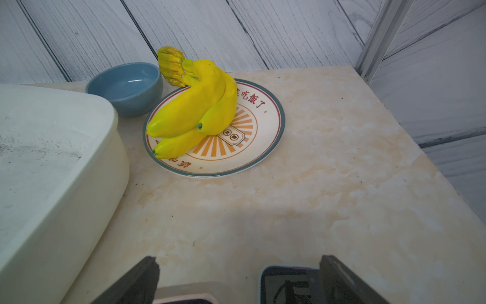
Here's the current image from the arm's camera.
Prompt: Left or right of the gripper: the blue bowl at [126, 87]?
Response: Left.

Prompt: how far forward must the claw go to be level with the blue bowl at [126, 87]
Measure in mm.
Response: 279 mm.

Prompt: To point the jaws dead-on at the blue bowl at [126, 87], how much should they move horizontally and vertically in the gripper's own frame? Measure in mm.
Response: Left 217 mm, up 58 mm.

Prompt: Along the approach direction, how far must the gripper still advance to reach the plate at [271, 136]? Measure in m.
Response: 0.152 m.

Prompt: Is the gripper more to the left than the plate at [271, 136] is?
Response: Yes.

